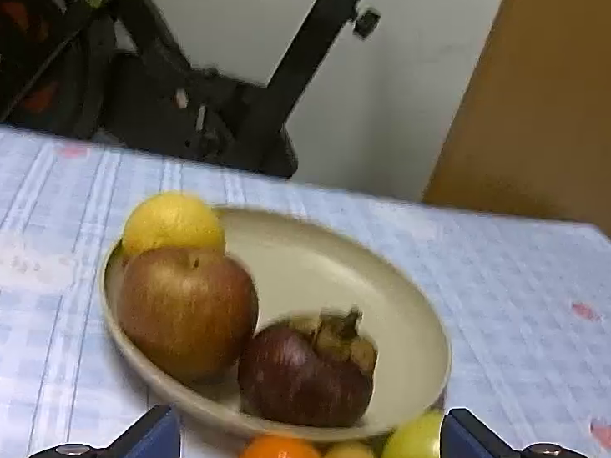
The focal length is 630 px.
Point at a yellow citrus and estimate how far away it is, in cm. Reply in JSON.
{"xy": [175, 223], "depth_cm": 30.9}
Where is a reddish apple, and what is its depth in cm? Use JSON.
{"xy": [188, 311], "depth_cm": 25.7}
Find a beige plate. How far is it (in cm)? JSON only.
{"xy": [370, 284], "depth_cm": 39.6}
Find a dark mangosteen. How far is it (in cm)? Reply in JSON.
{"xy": [309, 374], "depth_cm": 25.2}
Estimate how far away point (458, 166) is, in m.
0.698
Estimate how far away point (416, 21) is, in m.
1.205
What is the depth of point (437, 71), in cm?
124.6
